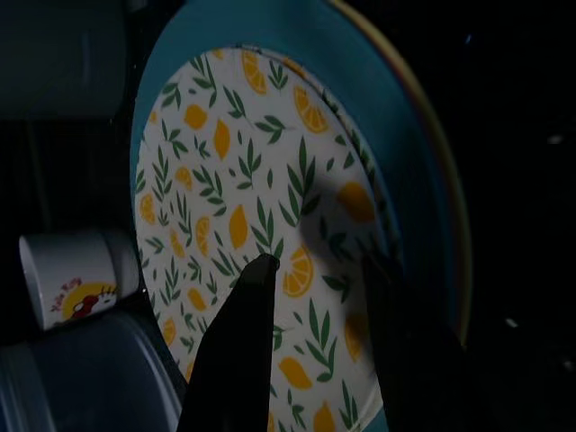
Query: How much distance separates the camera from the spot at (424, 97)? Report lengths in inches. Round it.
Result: 4in
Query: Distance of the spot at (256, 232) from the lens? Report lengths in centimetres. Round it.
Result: 16cm
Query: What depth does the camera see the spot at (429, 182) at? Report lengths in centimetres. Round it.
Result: 9cm
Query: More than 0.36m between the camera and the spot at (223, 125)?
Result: No
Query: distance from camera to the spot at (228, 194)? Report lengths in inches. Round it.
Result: 7in
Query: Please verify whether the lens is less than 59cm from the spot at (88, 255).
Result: Yes
